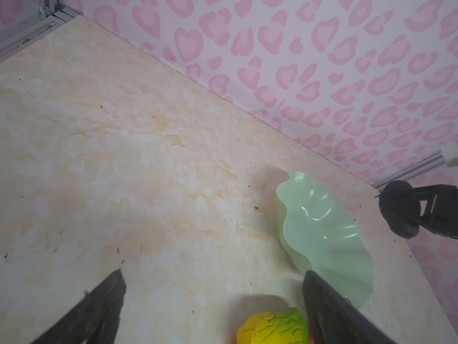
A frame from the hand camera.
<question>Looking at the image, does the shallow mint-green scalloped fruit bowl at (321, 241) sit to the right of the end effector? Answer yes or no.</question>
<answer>yes</answer>
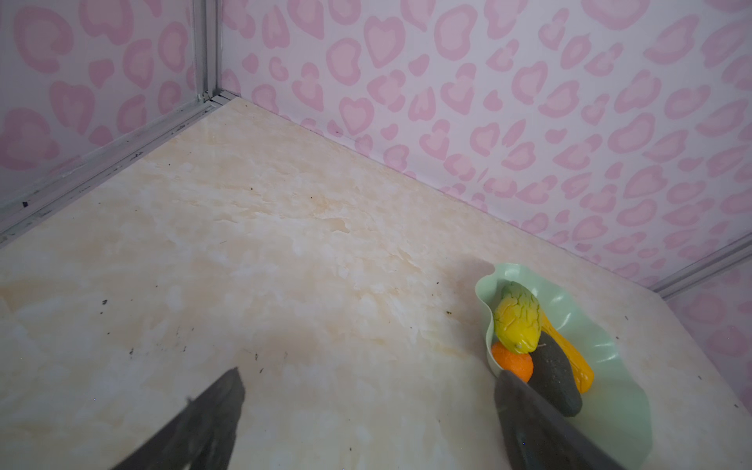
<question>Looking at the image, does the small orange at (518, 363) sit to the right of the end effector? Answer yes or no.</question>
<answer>yes</answer>
